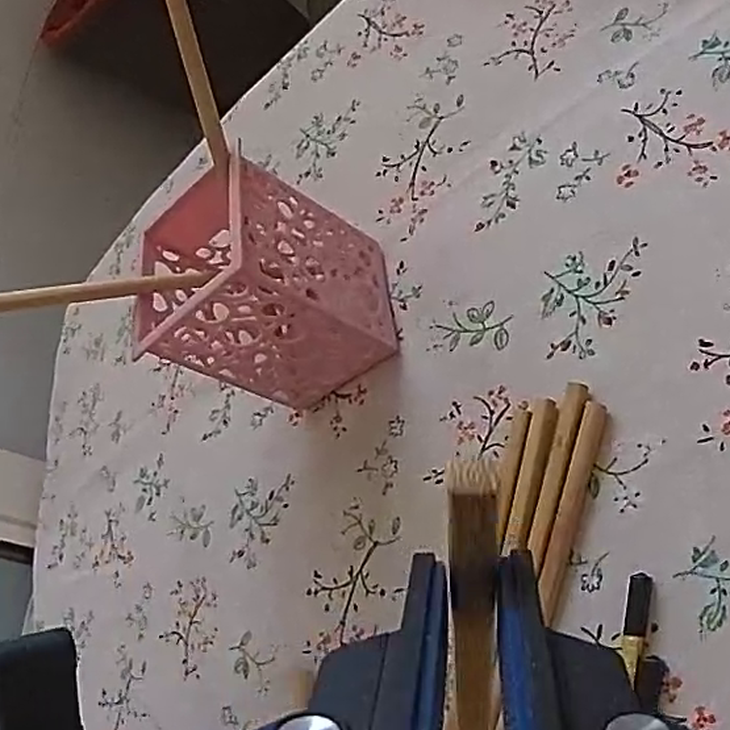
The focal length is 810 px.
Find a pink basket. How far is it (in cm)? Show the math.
Location: (292, 317)
Endpoints: (237, 385), (305, 195)
Apparent size = sqrt((305 - 237)^2 + (385 - 195)^2) = 202 px
Actual size ≈ 9.3 cm
Distance from the camera = focal length * actual size / apparent size = 810 * 9.3 / 202 = 37.3 cm
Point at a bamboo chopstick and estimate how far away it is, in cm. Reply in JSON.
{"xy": [146, 282], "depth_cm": 34.3}
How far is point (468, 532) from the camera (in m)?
0.122
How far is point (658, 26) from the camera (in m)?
0.352
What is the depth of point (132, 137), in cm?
103.7
